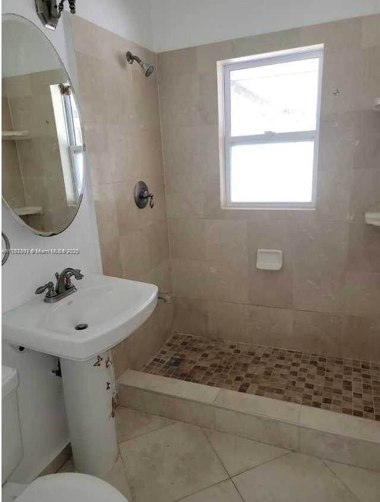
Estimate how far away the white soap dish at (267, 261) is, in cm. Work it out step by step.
Opposite edges: (256, 259), (283, 259)
Real size ≈ 17.9 cm
Apparent size = 283 - 256 = 27 px
Focal length ≈ 370 px
Distance from the camera = focal length × real size / apparent size = 370 × 17.9 / 27 = 245.3 cm
